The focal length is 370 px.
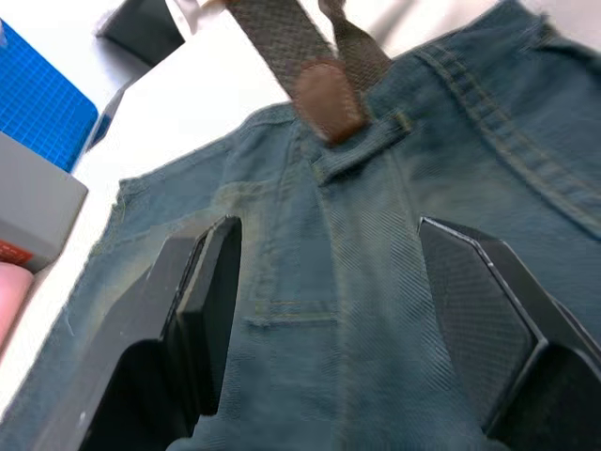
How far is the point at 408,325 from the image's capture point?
0.399ft

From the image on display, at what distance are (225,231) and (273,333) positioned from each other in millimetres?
92

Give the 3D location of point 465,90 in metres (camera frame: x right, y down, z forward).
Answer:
(0.073, -0.058, 0.160)

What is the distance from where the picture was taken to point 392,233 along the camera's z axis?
0.466 ft

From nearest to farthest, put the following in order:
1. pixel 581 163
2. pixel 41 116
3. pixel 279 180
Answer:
1. pixel 581 163
2. pixel 279 180
3. pixel 41 116

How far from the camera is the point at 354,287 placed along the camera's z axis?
0.148 m

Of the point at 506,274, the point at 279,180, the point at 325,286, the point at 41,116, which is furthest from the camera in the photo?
the point at 41,116

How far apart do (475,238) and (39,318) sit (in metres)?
0.386

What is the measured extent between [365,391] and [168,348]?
9.0 centimetres

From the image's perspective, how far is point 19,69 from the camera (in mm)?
547

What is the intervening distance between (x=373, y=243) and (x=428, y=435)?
0.224 ft

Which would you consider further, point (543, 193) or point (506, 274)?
point (543, 193)

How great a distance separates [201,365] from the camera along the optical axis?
65mm

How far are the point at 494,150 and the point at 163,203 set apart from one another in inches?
9.80

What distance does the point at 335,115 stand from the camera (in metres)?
0.182

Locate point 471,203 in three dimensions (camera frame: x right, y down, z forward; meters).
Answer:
(0.061, -0.007, 0.129)

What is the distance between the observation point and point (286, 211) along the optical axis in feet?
0.655

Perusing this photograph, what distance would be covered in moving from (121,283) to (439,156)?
0.772ft

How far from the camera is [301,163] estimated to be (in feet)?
0.710

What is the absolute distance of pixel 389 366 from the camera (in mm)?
124

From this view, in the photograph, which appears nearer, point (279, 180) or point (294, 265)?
point (294, 265)

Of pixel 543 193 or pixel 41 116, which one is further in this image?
pixel 41 116

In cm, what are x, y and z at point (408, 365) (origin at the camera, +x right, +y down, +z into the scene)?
(3.6, 4.5, 11.8)
